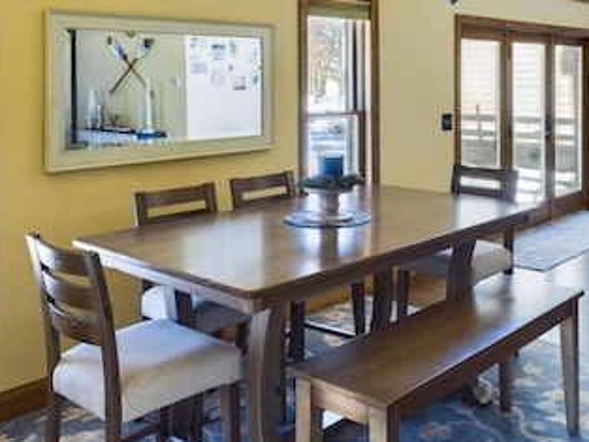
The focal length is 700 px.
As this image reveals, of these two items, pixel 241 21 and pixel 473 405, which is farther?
pixel 241 21

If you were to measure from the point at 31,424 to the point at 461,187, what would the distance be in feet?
8.13

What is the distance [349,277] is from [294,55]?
7.51 ft

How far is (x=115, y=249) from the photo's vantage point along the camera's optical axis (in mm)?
2641

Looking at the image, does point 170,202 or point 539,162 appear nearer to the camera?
point 170,202

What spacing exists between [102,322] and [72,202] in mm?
1535

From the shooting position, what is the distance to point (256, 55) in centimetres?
412

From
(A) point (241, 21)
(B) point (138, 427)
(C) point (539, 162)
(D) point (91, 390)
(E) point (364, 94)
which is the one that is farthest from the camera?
(C) point (539, 162)

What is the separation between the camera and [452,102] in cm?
556

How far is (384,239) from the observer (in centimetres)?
275

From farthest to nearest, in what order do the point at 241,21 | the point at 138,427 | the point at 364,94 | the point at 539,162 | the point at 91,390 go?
the point at 539,162 → the point at 364,94 → the point at 241,21 → the point at 138,427 → the point at 91,390

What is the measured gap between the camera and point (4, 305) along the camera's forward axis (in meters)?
3.37

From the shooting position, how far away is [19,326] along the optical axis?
3432 mm

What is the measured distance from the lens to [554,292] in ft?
9.95

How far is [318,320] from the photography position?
4472 millimetres

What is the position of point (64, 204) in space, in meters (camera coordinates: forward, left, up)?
(3.49, 1.08, 0.10)

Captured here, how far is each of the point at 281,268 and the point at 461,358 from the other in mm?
674

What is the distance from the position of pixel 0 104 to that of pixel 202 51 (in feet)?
3.59

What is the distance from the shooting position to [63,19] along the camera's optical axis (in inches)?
130

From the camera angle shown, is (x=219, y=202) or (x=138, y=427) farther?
(x=219, y=202)

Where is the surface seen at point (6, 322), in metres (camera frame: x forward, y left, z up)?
(3.39, 1.27, -0.44)

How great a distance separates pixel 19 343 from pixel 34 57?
130cm

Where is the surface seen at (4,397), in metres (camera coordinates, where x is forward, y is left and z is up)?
(3.41, 1.27, -0.77)
